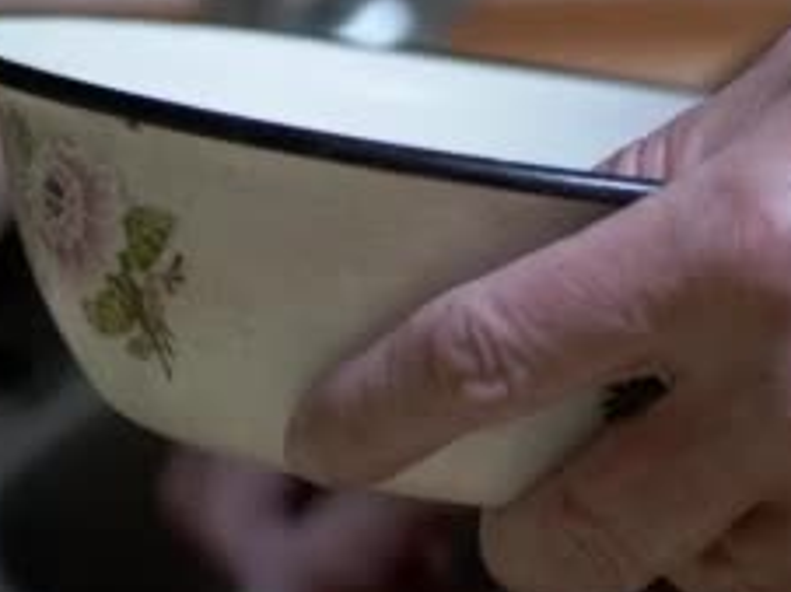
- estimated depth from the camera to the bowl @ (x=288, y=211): 66.9 cm.
